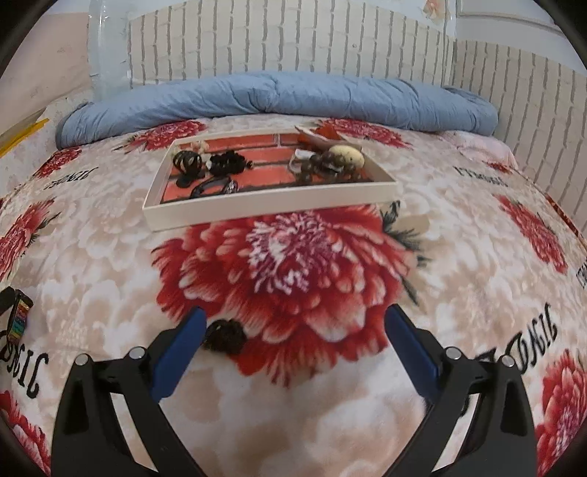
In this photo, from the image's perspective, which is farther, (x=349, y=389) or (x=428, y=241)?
(x=428, y=241)

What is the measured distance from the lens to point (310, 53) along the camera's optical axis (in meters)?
0.82

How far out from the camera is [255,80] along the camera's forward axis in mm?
617

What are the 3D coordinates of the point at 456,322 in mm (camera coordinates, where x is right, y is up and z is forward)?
(156, -78, 166)

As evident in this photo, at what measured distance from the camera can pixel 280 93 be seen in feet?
2.01

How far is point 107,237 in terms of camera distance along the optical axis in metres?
0.21

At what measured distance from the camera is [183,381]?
4.79 inches

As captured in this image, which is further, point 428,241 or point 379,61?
point 379,61

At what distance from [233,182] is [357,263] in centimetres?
18.5

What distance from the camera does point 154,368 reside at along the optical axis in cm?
6.0

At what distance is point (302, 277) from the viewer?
0.20 m

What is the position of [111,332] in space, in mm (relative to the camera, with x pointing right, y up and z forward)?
(-157, -79, 134)

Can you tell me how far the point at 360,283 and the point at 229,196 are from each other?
15.8 cm

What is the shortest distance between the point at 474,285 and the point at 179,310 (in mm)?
303

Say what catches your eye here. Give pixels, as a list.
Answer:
- white brick-pattern wall (293, 40)

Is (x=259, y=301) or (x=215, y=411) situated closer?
(x=215, y=411)

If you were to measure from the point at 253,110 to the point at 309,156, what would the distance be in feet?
1.55

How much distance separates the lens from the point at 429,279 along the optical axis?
206mm
